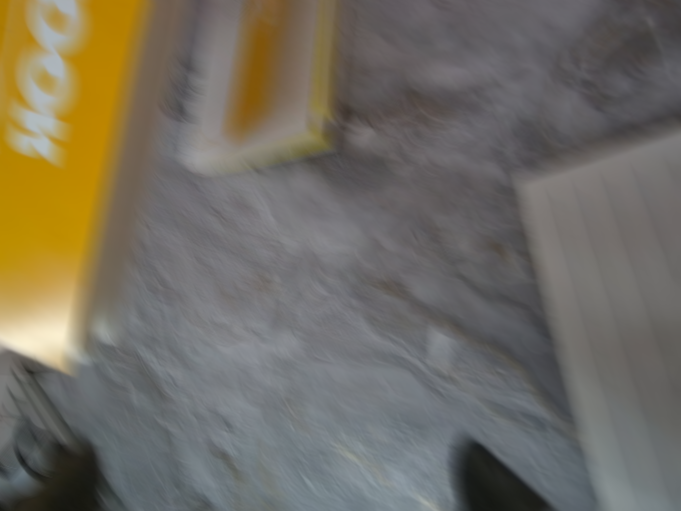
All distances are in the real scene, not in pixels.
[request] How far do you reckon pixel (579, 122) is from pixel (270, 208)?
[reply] 188 mm
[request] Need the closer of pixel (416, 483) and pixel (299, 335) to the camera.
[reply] pixel (416, 483)
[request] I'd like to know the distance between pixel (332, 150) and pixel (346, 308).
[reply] 101 mm
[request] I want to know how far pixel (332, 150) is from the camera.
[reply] 253 mm
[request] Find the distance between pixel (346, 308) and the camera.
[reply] 229 mm
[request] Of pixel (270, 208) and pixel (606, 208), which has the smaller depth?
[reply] pixel (606, 208)
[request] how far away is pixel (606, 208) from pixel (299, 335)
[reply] 170 mm
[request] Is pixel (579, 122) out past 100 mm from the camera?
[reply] yep
